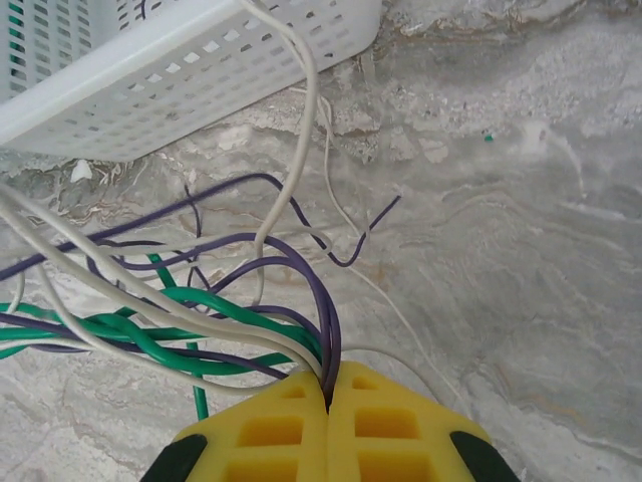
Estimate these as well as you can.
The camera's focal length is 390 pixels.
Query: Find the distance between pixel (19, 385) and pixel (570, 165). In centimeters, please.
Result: 36.4 centimeters
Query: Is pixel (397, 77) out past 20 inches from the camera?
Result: Nope
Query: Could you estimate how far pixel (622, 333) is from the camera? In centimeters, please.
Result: That's 16.0 centimeters.
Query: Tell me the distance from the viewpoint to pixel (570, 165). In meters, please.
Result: Close to 0.179 meters.
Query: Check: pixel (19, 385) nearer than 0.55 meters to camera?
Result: Yep
